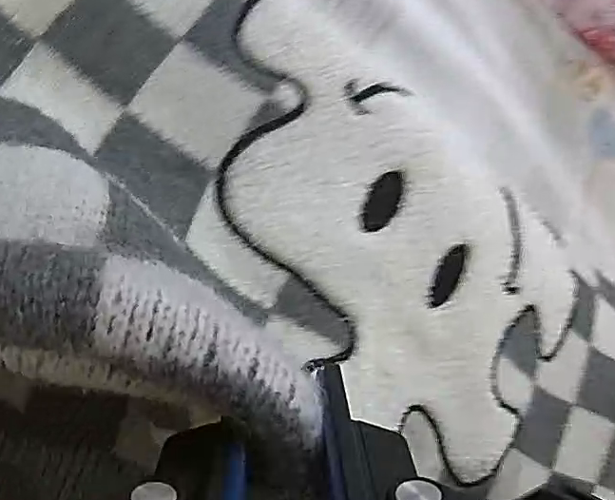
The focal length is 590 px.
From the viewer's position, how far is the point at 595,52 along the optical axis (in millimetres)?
513

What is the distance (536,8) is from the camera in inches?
19.27

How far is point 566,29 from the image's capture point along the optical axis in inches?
19.67

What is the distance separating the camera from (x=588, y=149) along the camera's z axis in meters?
0.511

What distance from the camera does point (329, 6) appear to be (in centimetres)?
36.2

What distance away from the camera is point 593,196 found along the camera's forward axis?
1.645 ft

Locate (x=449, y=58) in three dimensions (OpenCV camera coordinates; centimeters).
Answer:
(10.9, -14.5, 42.0)

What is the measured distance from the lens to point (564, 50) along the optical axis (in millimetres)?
510

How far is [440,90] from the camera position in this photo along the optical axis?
1.328ft

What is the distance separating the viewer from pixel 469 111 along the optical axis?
0.421 metres

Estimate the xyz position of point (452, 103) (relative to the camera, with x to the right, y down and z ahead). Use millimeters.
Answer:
(107, -107, 411)
